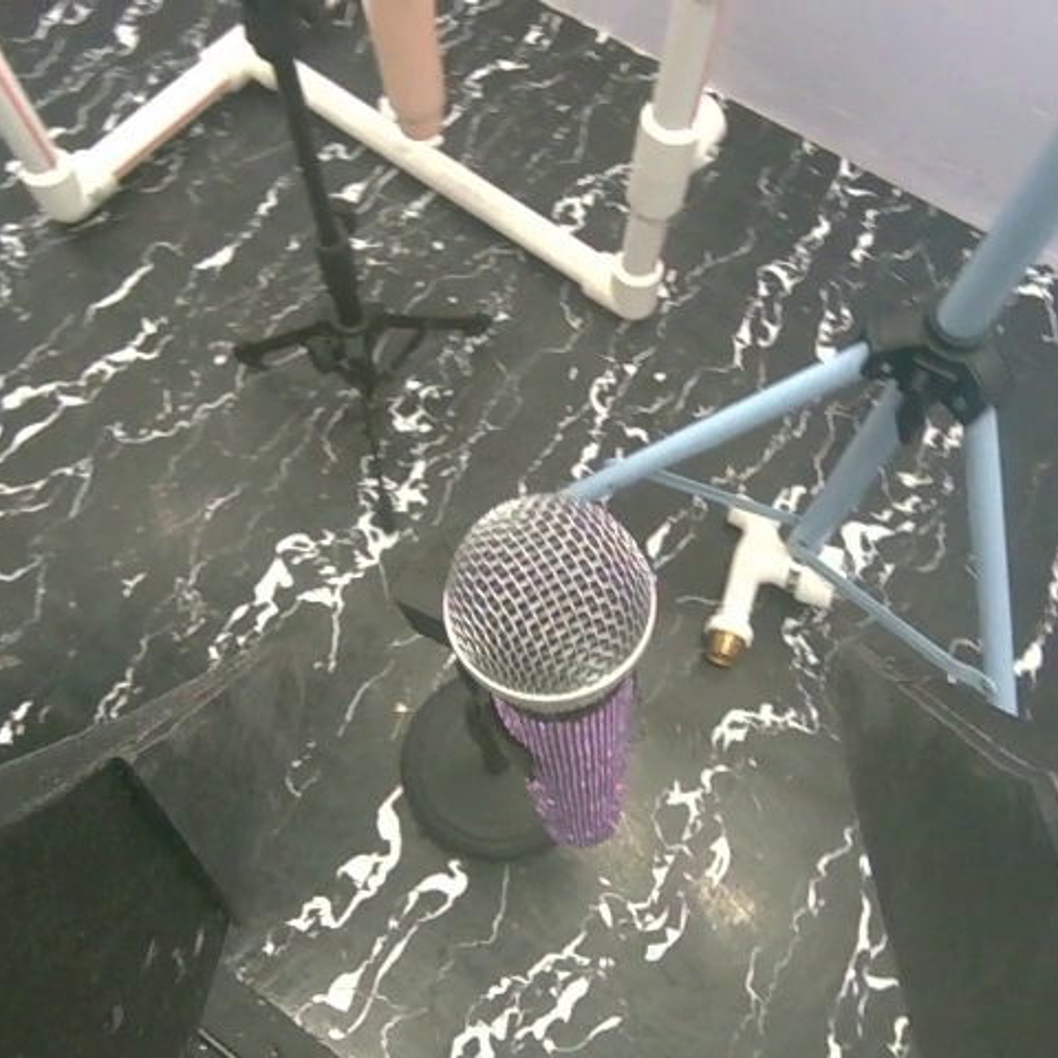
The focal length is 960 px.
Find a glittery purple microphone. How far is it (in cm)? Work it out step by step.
Location: (547, 605)
Edges: (455, 652), (633, 682)
Apparent size = sqrt((633 - 455)^2 + (682 - 652)^2) = 181 px
Actual size ≈ 4.2 cm
Distance from the camera = focal length * actual size / apparent size = 960 * 4.2 / 181 = 22.3 cm
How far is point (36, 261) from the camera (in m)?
0.664
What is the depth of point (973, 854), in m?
0.099
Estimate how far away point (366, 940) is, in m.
0.509
